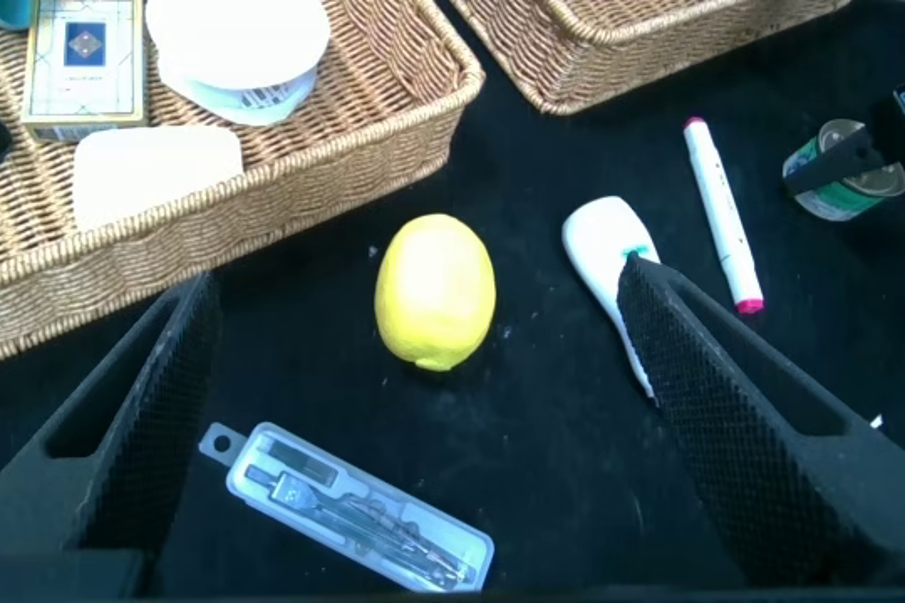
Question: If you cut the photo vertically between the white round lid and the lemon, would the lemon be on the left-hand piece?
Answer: no

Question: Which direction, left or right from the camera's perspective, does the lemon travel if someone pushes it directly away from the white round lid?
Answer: right

